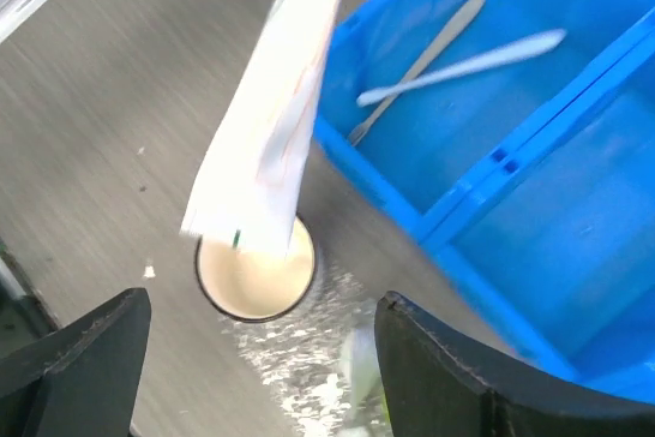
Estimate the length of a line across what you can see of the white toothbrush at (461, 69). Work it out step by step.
True size ≈ 18.3 cm
Edge pixels: (359, 104), (565, 35)
Size in pixels = √((565 - 359)² + (104 - 35)²) = 217 px
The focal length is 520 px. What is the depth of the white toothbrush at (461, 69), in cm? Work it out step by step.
Distance = focal length × true size / size in pixels = 520 × 18.3 / 217 = 43.9 cm
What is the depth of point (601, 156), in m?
0.423
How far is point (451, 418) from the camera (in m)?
0.088
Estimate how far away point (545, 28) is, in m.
0.450
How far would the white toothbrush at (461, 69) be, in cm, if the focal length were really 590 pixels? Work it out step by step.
Distance = focal length × true size / size in pixels = 590 × 18.3 / 217 = 49.8 cm
